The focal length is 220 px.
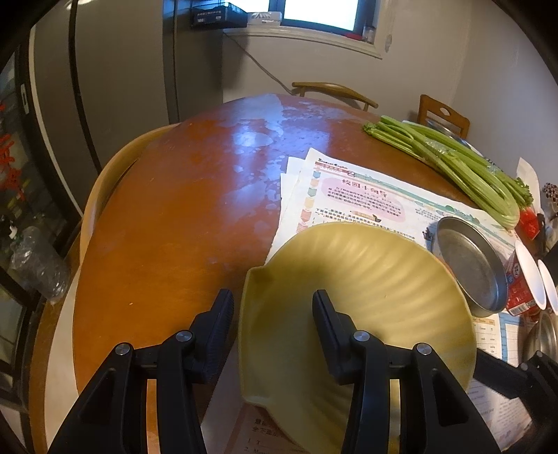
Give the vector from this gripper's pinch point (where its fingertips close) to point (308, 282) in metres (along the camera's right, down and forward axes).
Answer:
(0.021, -0.008, 0.000)

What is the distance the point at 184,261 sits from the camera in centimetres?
15.8

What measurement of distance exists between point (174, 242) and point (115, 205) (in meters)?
0.10

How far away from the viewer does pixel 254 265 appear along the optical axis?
16.3 cm

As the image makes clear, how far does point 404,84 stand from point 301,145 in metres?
1.26

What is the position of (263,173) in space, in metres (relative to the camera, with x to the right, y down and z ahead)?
(-0.014, -0.076, 0.243)

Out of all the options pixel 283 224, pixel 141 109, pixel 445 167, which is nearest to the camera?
pixel 283 224

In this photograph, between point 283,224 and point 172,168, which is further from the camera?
point 172,168

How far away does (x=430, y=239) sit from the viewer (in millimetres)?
203

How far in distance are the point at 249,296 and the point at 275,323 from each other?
0.02 m

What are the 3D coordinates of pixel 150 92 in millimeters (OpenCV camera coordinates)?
(-424, -498, 513)

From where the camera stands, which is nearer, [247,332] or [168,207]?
[247,332]

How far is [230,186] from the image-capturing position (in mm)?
222

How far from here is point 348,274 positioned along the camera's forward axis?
136 mm

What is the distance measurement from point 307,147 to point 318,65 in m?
1.07

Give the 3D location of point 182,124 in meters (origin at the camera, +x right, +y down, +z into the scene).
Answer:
(-0.177, -0.218, 0.340)

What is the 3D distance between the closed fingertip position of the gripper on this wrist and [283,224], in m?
0.08

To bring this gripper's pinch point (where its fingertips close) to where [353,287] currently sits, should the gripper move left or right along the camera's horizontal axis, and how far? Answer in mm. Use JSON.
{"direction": "right", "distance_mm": 52}

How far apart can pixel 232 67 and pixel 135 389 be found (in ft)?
4.57

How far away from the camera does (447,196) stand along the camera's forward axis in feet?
0.92

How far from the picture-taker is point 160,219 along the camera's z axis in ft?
0.60

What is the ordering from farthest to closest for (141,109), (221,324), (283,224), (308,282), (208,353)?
(141,109) → (283,224) → (308,282) → (221,324) → (208,353)

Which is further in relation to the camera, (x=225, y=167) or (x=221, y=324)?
(x=225, y=167)

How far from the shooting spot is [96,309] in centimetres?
11.8

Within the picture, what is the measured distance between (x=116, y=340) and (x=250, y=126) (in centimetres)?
36.3

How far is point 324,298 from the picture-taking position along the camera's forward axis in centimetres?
10.3

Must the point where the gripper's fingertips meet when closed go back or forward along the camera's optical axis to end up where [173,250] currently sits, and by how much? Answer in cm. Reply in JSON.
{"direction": "forward", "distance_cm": 3.3}
